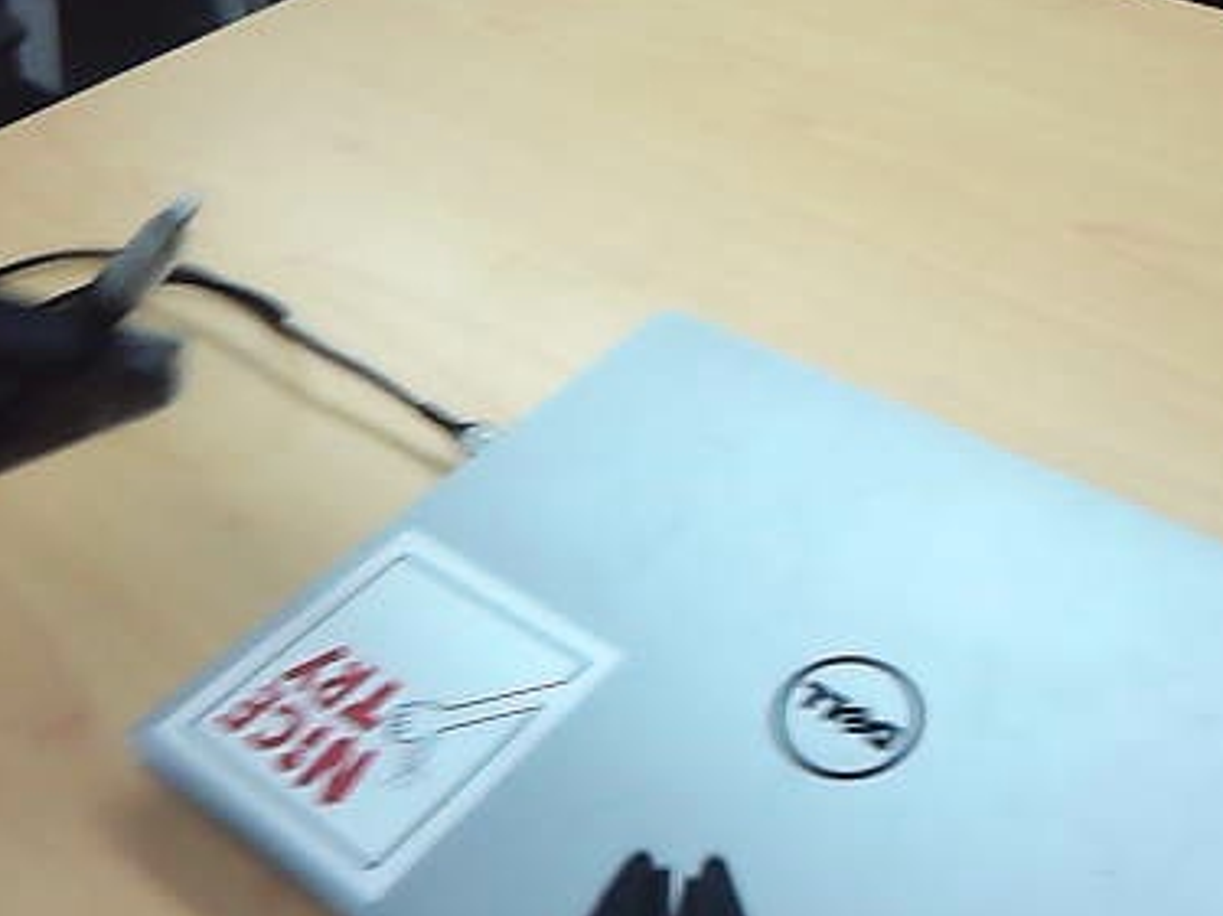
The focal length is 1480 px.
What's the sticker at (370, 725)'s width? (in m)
I'd put it at 0.090 meters.
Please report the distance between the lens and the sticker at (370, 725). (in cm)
The sticker at (370, 725) sits about 40.3 centimeters away.
